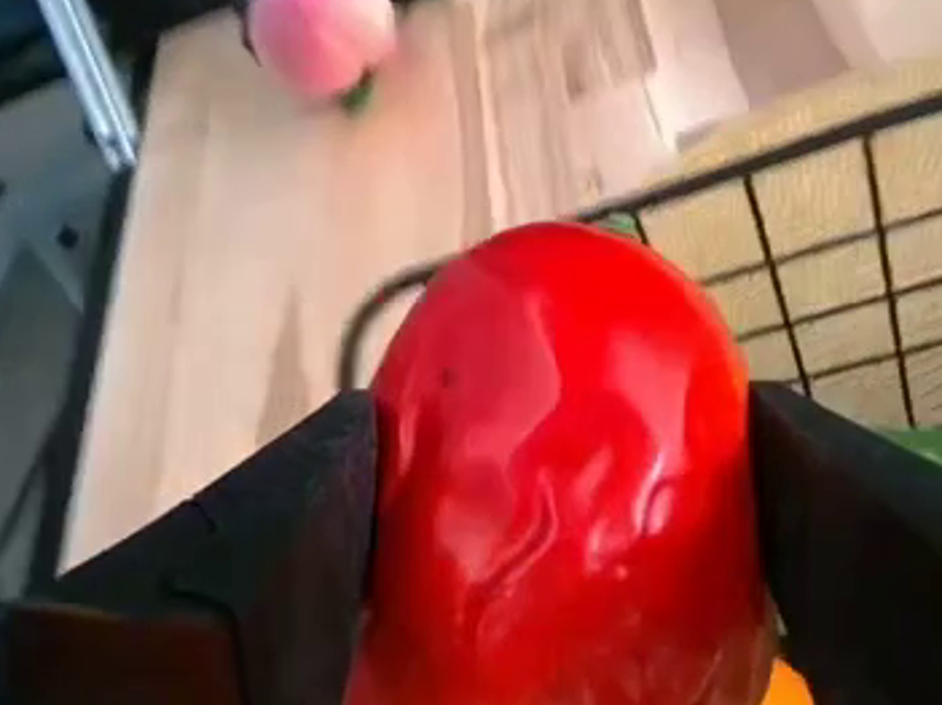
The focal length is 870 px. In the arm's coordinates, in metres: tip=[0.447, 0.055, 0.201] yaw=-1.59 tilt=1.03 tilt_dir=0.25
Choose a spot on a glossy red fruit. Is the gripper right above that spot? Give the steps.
Glossy red fruit: at (570, 473)
Going straight down, the gripper lands at: (572, 417)
Offset right in the image ≈ 0.005 m
Offset up in the image ≈ -0.015 m
Image right, in the arm's axes = (cos(yaw), sin(yaw)) = (cos(-1.59), sin(-1.59)) = (-0.019, -1.000)
Image up, in the arm's axes = (-sin(yaw), cos(yaw)) = (1.000, -0.019)
Move = offset right × image right + offset up × image up = 0.005 × (-0.019, -1.000) + (-0.015) × (1.000, -0.019) = (-0.015, -0.005) m
Goal = tip + move = (0.447, 0.055) + (-0.015, -0.005) = (0.432, 0.050) m
Length of the move = √((-0.015)² + (-0.005)²) = 0.016 m
Lined up (within 0.02 m)? 0.016 < 0.02, so yes
